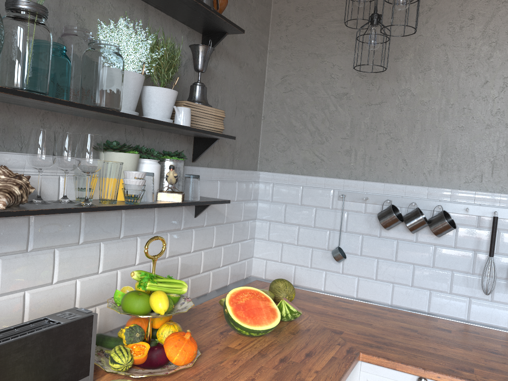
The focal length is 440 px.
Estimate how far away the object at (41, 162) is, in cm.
128.8
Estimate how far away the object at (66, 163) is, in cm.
136.5
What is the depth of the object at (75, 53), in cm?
145.3
